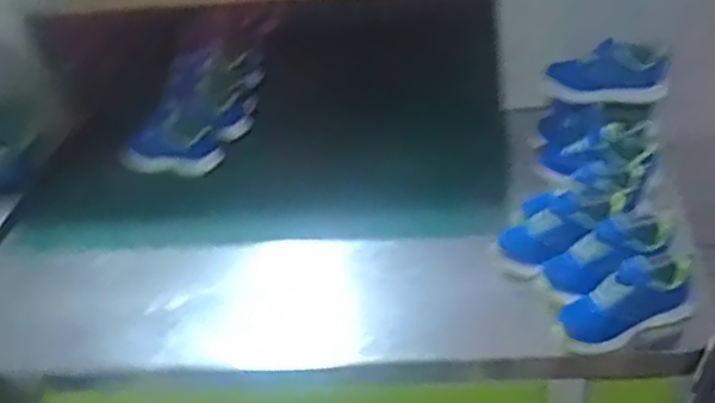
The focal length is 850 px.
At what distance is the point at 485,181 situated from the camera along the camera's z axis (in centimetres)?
145.3

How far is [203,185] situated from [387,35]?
1.304 feet

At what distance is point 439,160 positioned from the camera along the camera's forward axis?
1.47m

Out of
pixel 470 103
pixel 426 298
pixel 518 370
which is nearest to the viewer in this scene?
pixel 518 370

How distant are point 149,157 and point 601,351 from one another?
32.47 inches

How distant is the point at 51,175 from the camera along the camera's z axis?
137.9 cm

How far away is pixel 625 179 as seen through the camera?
3.751 feet

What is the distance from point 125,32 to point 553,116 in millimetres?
759

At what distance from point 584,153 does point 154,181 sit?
69.2 centimetres

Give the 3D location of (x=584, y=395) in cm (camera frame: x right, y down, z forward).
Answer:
(30.7, 26.2, 112.2)

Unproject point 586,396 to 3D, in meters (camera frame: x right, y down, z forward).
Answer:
(0.311, 0.264, 1.125)

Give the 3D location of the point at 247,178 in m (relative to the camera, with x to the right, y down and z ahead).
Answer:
(-0.195, -0.041, 1.548)

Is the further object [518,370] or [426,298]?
[426,298]

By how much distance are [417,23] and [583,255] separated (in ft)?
1.78

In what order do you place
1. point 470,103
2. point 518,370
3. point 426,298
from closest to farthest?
point 518,370 < point 426,298 < point 470,103

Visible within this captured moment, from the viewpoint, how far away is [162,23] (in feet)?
5.00

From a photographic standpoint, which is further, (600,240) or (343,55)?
(343,55)

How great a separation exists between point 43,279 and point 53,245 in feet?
0.28

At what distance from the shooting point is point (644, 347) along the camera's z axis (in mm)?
959

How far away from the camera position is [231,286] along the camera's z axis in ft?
3.80

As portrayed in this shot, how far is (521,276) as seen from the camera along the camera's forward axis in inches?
42.56

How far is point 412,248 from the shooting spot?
1.15 meters

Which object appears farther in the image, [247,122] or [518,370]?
[247,122]
